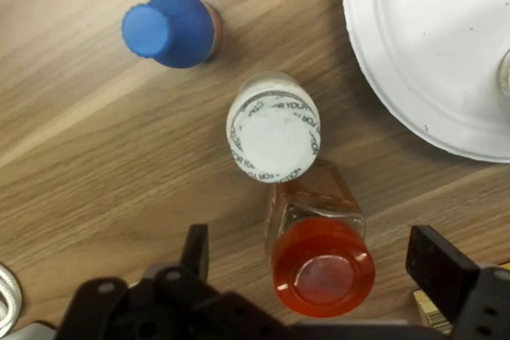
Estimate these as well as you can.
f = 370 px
Moving a pointer rightward across the image, is the orange lid reached after the blue bottle at [169, 27]? Yes.
A list of the two items meant to run from right to left was accidentally written left to right. Which item heads that mistaken list, the blue bottle at [169, 27] or the orange lid? The blue bottle.
